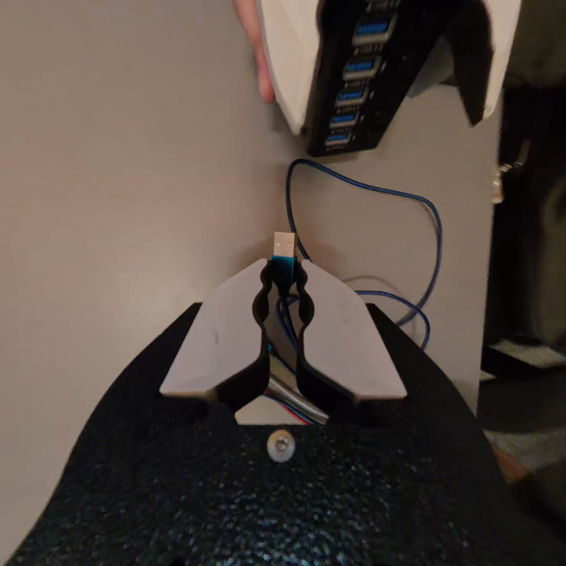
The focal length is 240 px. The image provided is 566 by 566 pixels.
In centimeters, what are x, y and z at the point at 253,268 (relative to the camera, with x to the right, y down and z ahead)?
(-1.4, -0.7, 11.6)

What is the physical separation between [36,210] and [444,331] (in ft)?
1.269

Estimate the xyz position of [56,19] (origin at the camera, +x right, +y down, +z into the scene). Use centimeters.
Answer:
(-15.0, -17.5, 15.8)

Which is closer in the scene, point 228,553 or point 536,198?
point 228,553

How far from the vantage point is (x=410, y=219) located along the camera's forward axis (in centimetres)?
23.9

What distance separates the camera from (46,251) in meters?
0.176

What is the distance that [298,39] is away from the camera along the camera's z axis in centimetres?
8.2

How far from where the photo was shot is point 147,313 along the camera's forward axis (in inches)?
7.79

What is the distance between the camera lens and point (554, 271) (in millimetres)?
275

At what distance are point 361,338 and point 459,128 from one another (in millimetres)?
276

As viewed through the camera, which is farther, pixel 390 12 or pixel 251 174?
pixel 251 174

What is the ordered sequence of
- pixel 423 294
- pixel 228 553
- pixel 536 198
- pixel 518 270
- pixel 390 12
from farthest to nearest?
pixel 518 270, pixel 536 198, pixel 423 294, pixel 390 12, pixel 228 553

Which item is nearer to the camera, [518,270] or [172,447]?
[172,447]

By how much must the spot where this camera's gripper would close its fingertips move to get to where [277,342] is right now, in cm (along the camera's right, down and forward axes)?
(-0.5, 6.7, 8.4)

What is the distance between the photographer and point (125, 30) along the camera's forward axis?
16.7cm

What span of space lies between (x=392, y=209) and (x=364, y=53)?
0.505 feet

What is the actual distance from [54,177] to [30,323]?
111 mm

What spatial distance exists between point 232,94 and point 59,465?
338mm

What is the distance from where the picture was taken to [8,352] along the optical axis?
0.180m

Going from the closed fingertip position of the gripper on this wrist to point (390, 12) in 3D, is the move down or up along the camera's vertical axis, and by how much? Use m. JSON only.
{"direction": "up", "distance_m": 0.089}

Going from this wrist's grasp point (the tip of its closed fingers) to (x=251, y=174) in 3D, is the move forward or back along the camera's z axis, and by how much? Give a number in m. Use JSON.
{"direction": "forward", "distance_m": 0.057}

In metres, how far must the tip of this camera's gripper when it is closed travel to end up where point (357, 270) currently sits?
0.117

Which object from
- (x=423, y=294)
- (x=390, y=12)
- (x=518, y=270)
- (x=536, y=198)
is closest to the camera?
(x=390, y=12)

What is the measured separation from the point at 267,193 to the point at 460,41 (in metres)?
0.140

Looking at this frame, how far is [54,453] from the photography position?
0.198 meters

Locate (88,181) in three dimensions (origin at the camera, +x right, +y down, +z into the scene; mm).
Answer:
(-143, -75, 175)

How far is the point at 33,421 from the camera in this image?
0.191m
